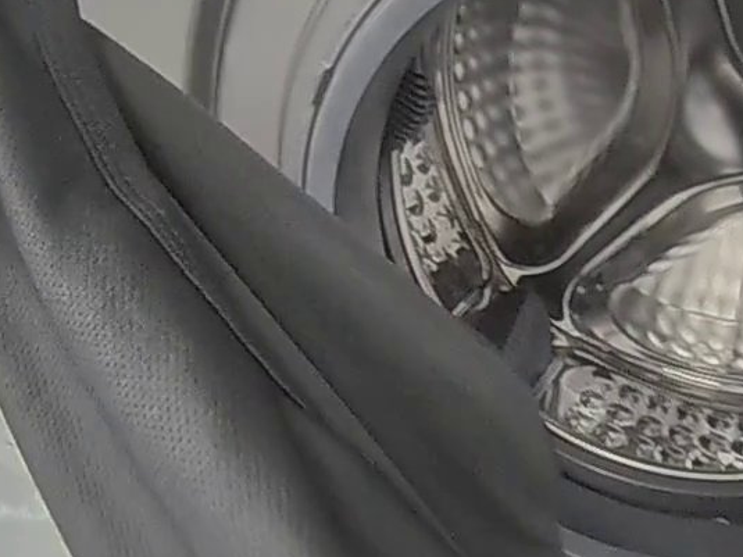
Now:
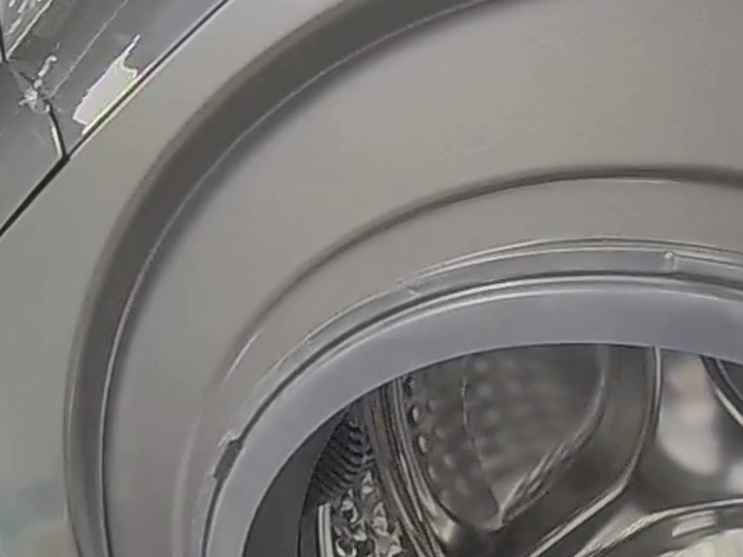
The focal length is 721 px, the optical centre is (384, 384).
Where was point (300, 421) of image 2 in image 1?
[378, 44]
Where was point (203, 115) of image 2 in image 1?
out of view
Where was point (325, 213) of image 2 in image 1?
out of view
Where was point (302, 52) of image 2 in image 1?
out of view
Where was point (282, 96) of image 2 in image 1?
out of view
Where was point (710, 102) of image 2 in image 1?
out of view
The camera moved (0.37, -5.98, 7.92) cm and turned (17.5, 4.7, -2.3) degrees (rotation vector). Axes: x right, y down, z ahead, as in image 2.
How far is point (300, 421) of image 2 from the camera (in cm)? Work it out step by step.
Same point in image 1: (378, 44)
Lens distortion: too large to triangulate
Depth ≈ 21.8 cm
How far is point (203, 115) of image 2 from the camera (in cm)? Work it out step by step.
Same point in image 1: out of view, so can't triangulate
Depth ≈ 19.5 cm
